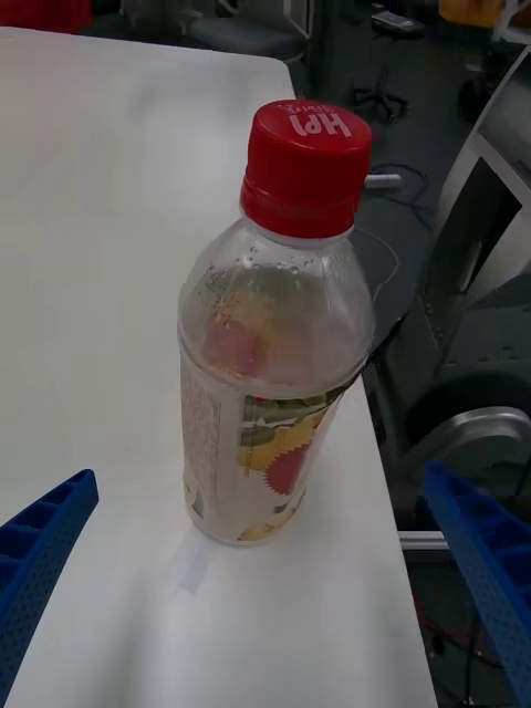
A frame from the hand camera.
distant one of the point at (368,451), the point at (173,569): The point at (368,451).
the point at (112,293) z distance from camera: 34.4 centimetres.
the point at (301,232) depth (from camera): 11.0 centimetres.
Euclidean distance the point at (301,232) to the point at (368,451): 20.4 centimetres.
